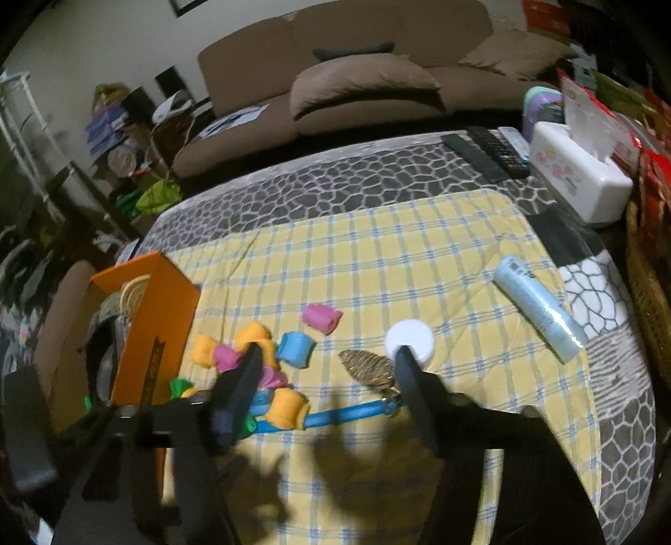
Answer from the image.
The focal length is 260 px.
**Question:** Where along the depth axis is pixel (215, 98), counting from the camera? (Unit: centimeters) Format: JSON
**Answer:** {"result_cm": 115.1}

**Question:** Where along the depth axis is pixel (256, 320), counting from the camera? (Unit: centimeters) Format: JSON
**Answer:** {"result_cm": 28.1}

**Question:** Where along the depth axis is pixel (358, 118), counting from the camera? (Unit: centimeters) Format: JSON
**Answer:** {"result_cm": 77.6}

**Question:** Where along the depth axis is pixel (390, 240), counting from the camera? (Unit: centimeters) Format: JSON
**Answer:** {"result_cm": 30.3}

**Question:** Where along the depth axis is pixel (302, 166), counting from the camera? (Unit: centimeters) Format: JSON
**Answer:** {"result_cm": 48.1}

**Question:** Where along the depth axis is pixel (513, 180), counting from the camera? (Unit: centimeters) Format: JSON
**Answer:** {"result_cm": 31.6}

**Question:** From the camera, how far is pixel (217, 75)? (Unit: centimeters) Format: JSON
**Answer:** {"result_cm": 106.7}

